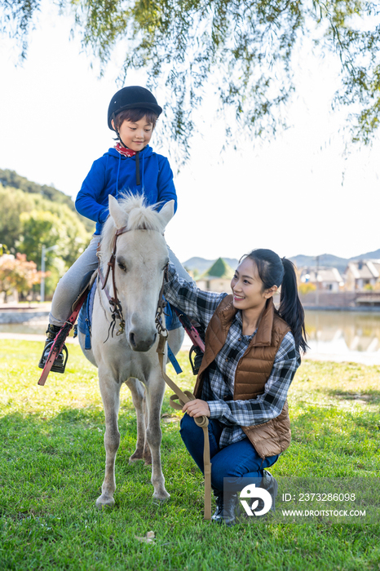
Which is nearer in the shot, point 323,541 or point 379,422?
point 323,541

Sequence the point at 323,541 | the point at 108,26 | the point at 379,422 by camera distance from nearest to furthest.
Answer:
the point at 323,541 → the point at 379,422 → the point at 108,26

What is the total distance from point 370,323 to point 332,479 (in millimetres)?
27178

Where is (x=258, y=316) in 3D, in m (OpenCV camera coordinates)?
(0.48, 0.21, 2.82)

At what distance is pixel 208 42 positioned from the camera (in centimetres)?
676

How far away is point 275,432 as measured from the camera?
106 inches

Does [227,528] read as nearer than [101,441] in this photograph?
Yes

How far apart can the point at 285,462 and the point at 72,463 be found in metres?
1.90

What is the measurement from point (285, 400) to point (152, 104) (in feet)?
8.02

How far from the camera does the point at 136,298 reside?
93.0 inches

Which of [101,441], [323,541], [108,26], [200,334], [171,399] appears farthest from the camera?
[108,26]

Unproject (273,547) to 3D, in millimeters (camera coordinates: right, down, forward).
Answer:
(467, 1463, 2244)

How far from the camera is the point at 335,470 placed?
3387mm

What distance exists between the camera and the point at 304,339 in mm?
2975

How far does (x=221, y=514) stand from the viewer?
8.78 feet

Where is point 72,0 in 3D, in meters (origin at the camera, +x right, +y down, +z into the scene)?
(-2.00, -4.84, 6.83)

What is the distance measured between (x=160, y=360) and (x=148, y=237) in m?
0.94

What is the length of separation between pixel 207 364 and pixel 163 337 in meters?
0.36

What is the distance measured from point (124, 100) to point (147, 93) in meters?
0.20

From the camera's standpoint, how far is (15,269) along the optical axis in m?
35.5

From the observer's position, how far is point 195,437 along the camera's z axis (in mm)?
2742

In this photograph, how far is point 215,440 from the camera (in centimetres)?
280

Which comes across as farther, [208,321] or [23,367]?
[23,367]
